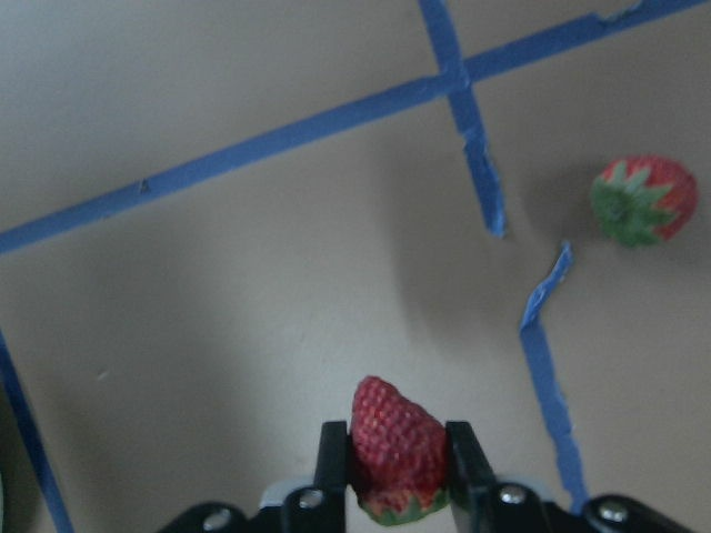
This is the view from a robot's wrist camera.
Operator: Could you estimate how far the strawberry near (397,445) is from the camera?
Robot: The depth is 5.5 in.
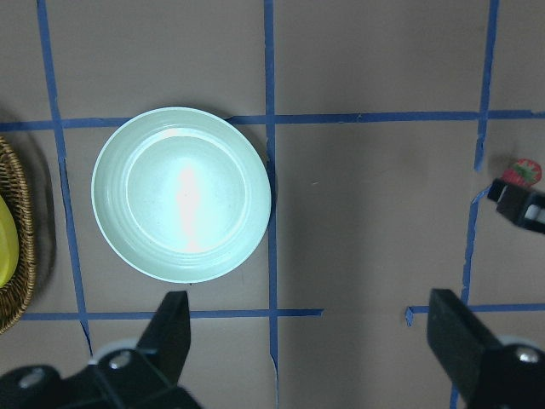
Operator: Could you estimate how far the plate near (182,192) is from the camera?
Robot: The depth is 18.0 in.
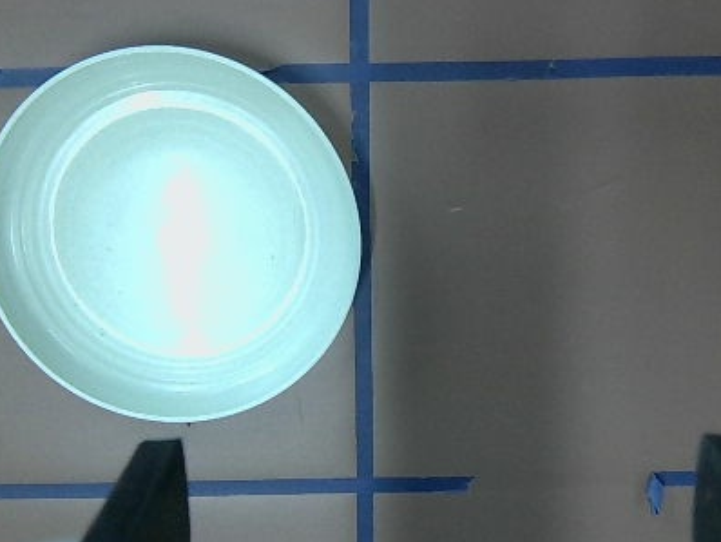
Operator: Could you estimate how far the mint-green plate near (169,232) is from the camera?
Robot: The depth is 18.0 in.
